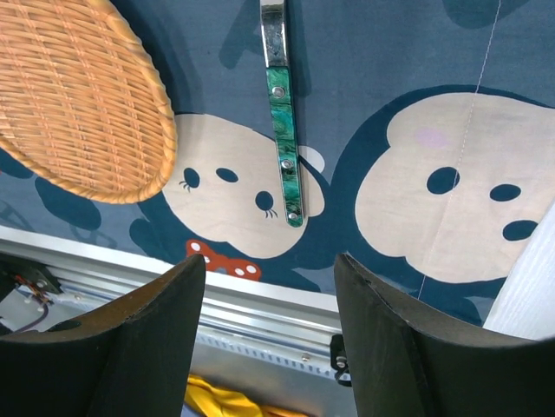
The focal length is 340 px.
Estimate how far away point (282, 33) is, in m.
0.155
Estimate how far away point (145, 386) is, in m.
0.080
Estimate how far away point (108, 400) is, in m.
0.064
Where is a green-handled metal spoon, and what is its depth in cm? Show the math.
Location: (284, 139)
Edges: (271, 114), (293, 112)
Size in pixels = √((293 − 271)² + (114 − 112)²) = 22 px
Real size ≈ 1.2 cm
Distance = focal length × real size / size in pixels = 340 × 1.2 / 22 = 18.5 cm
